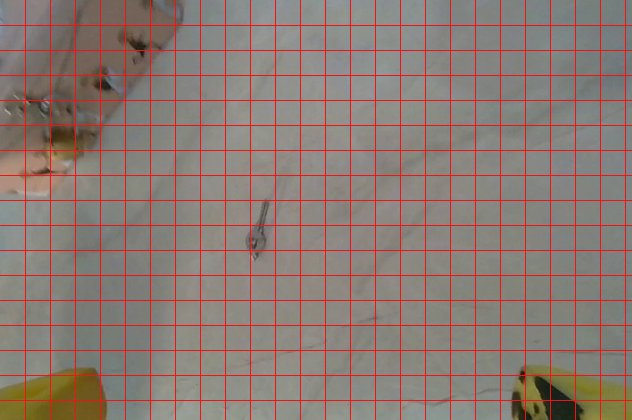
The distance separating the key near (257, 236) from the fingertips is 8 inches.
